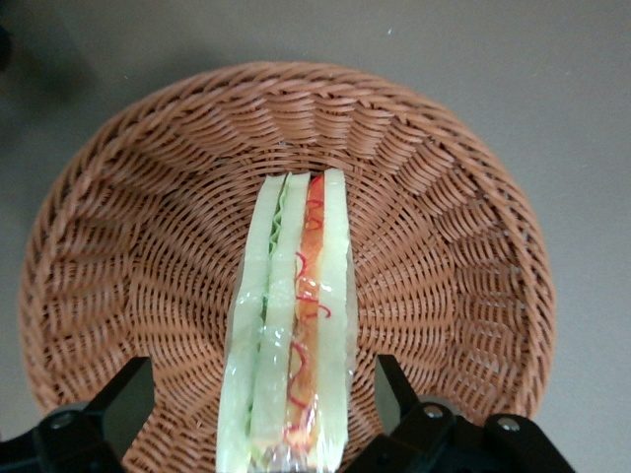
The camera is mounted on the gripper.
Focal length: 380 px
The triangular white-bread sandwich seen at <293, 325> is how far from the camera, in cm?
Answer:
It's 16 centimeters away.
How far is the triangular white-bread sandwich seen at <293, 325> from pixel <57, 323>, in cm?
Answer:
About 15 centimeters, straight-line.
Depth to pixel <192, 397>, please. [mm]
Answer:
I'd say 258 millimeters.
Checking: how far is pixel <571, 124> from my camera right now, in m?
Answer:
It's 0.24 meters away.
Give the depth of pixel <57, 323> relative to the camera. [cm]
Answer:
Around 22 centimeters.
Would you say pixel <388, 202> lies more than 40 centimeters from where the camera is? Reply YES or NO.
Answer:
NO
